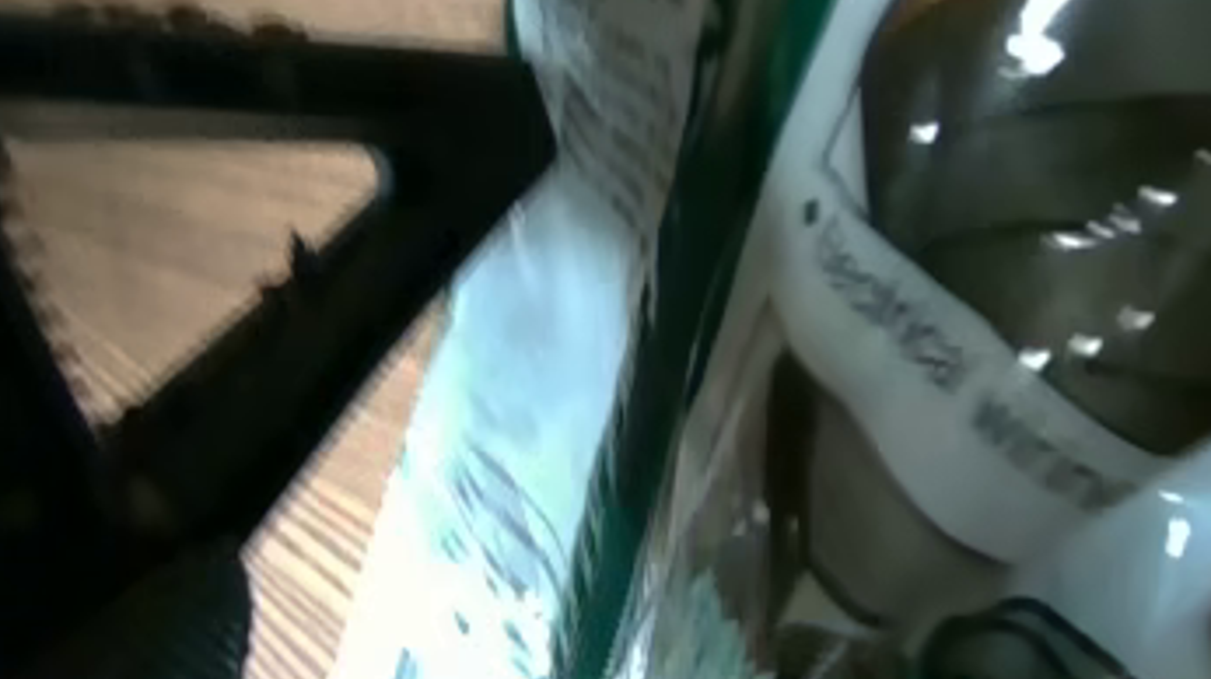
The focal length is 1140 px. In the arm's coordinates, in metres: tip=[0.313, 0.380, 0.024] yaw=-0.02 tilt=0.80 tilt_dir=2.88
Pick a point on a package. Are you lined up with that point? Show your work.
Package: at (1139, 239)
Going straight down, the gripper lands at: (772, 521)
Offset right in the picture ~ 0.028 m
Offset up in the picture ~ 0.034 m
Picture right, in the arm's axes = (cos(yaw), sin(yaw)) = (cos(-0.02), sin(-0.02)) = (1.000, -0.020)
Picture up, in the arm's axes = (-sin(yaw), cos(yaw)) = (0.020, 1.000)
Move = offset right * picture right + offset up * picture up = 0.028 * (1.000, -0.020) + 0.034 * (0.020, 1.000) = (0.029, 0.033) m
New position = tip + move = (0.313, 0.380) + (0.029, 0.033) = (0.342, 0.413) m
Length of the move = sqrt(0.029**2 + 0.033**2) = 0.044 m
Lined up (within 0.02 m)? 0.044 >= 0.02, so no
